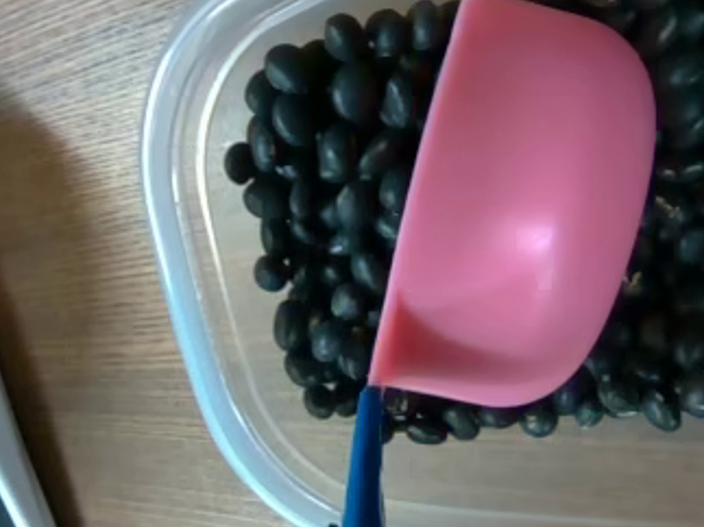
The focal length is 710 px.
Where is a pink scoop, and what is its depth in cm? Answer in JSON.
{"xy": [535, 162], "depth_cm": 11.4}
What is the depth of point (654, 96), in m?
0.130
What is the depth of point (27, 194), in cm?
26.9
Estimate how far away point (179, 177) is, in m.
0.143
